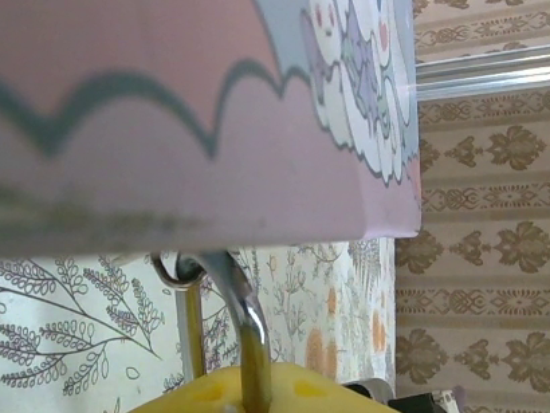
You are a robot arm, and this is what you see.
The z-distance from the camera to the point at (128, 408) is 5.4 in.
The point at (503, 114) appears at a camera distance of 29.5 in.
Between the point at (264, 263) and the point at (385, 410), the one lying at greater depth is the point at (264, 263).
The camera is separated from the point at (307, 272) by 11.9 in.
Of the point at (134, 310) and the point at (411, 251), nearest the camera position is the point at (134, 310).
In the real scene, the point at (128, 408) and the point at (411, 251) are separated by 24.6 in, point to point.
